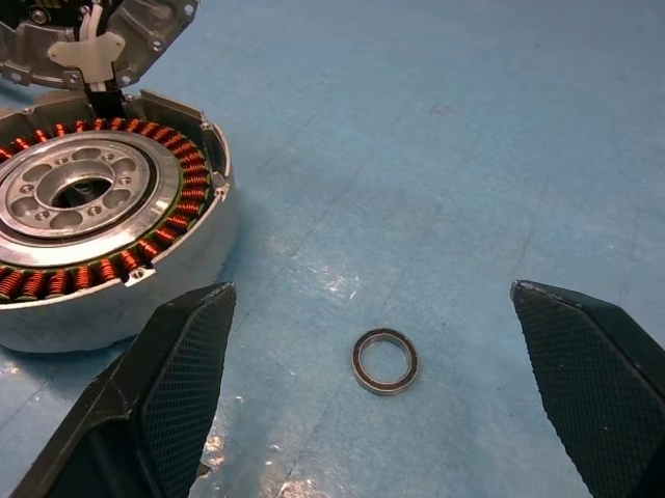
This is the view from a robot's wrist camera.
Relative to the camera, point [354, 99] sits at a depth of 22.6 cm.
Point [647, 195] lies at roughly 19.2 cm from the camera.
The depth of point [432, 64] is 25.8 cm.
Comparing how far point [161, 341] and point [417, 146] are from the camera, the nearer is point [161, 341].
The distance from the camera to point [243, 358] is 13.3 cm.
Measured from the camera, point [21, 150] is 14.3 cm away.
